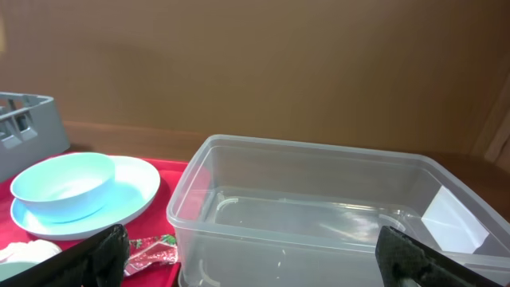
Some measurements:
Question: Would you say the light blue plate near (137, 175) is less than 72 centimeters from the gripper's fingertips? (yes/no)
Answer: yes

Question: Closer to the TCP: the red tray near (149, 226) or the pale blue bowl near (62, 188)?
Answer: red tray

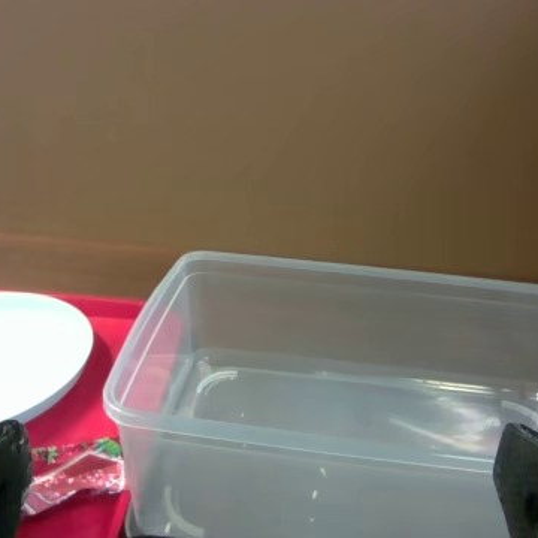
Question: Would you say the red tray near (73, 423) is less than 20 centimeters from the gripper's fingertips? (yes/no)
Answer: no

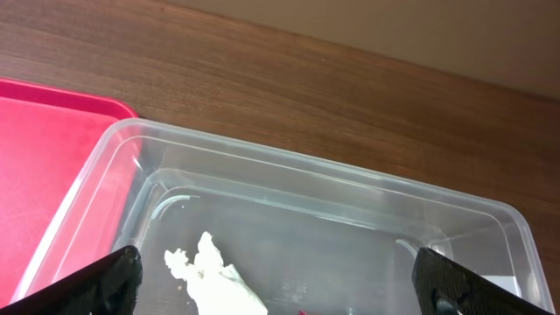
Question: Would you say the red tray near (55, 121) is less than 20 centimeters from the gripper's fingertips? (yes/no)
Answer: no

